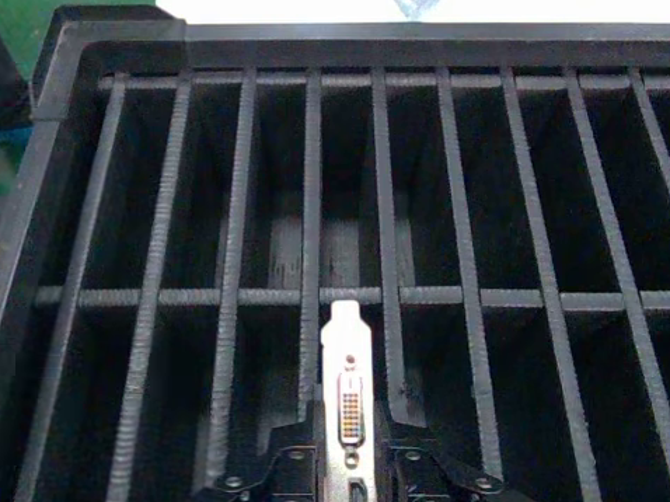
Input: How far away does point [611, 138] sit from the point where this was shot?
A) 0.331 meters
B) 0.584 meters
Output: A)
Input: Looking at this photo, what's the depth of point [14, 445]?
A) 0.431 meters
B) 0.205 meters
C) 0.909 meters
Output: B)
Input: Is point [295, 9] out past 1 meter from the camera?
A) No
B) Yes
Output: A)
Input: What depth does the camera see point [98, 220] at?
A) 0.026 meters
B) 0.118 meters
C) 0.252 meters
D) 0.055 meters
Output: C)
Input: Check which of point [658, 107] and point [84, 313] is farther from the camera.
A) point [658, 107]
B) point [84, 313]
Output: A)
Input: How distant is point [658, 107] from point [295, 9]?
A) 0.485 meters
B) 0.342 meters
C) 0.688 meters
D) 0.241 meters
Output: B)
